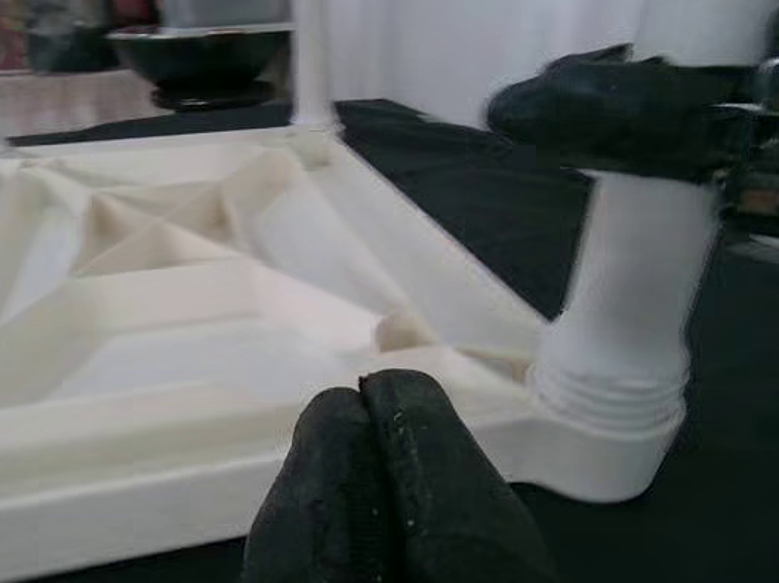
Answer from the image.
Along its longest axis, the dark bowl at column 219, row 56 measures 21 cm.
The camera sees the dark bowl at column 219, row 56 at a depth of 79 cm.
